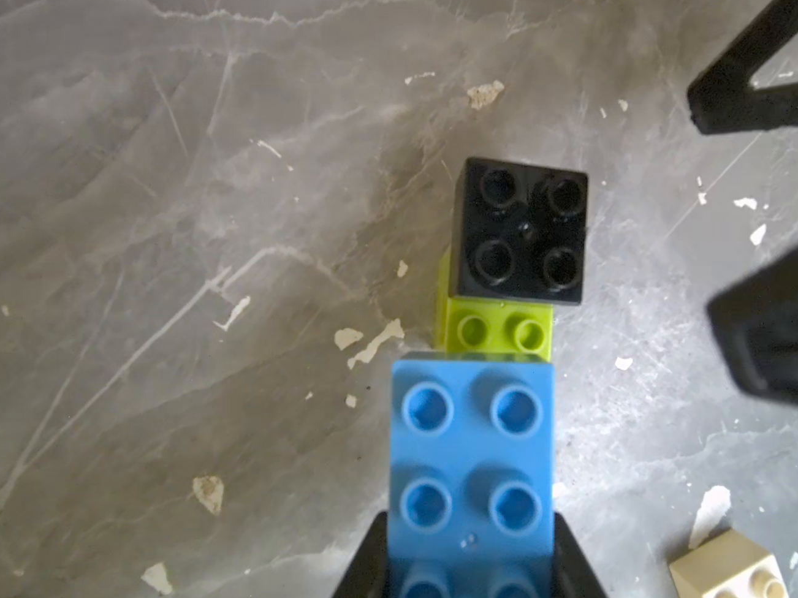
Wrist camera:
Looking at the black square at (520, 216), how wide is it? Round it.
My estimate is 4 centimeters.
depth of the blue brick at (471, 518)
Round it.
It's about 8 centimeters away.
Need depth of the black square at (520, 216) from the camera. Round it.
Somewhere near 11 centimeters.
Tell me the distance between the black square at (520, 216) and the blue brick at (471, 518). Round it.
I'd say 7 centimeters.
